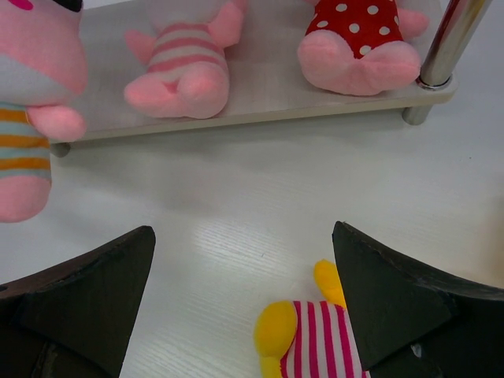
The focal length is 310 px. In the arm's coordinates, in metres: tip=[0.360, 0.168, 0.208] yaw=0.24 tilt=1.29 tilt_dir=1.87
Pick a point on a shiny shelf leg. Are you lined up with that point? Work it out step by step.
Shiny shelf leg: at (462, 17)
Going straight down, the gripper lands at: (288, 282)
Gap right in the image ≈ 0.148 m
Gap up in the image ≈ 0.155 m
Image right, in the arm's axes = (cos(yaw), sin(yaw)) = (cos(0.24), sin(0.24)) = (0.971, 0.238)
Image up, in the arm's axes = (-sin(yaw), cos(yaw)) = (-0.238, 0.971)
Move = gap right × image right + gap up × image up = 0.148 × (0.971, 0.238) + 0.155 × (-0.238, 0.971) = (0.107, 0.186) m
New position = tip + move = (0.360, 0.168) + (0.107, 0.186) = (0.467, 0.354) m
Length of the move = √(0.107² + 0.186²) = 0.215 m
Lined up (within 0.02 m)? 0.215 ≥ 0.02, so no
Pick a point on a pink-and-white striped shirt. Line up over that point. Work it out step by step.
Pink-and-white striped shirt: at (323, 352)
Going straight down, the gripper lands at: (288, 282)
Gap right in the image ≈ 0.031 m
Gap up in the image ≈ -0.060 m
Image right, in the arm's axes = (cos(yaw), sin(yaw)) = (cos(0.24), sin(0.24)) = (0.971, 0.238)
Image up, in the arm's axes = (-sin(yaw), cos(yaw)) = (-0.238, 0.971)
Move = gap right × image right + gap up × image up = 0.031 × (0.971, 0.238) + (-0.060) × (-0.238, 0.971) = (0.044, -0.051) m
New position = tip + move = (0.360, 0.168) + (0.044, -0.051) = (0.404, 0.117) m
Length of the move = √(0.044² + (-0.051)²) = 0.067 m
Lined up before the move (within 0.02 m)? 0.067 ≥ 0.02, so no
